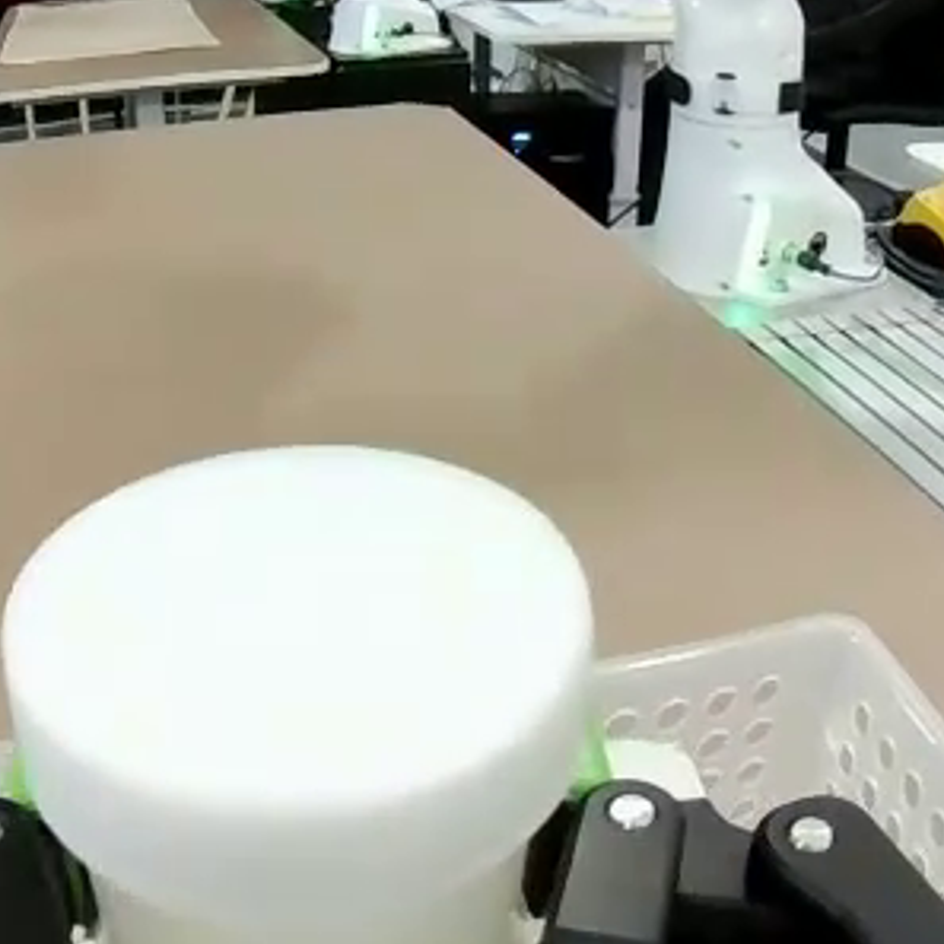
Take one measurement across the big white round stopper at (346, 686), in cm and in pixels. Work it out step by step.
True size ≈ 5.2 cm
Edges: (7, 686), (586, 686)
Size in pixels = 586 - 7 = 579 px
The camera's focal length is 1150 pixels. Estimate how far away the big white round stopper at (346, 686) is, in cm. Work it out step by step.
Distance = focal length * true size / size in pixels = 1150 * 5.2 / 579 = 10.3 cm
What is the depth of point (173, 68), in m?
1.897
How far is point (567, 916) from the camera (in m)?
0.087
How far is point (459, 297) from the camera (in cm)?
61.6
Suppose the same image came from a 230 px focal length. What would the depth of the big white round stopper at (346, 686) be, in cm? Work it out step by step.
Distance = focal length * true size / size in pixels = 230 * 5.2 / 579 = 2.1 cm
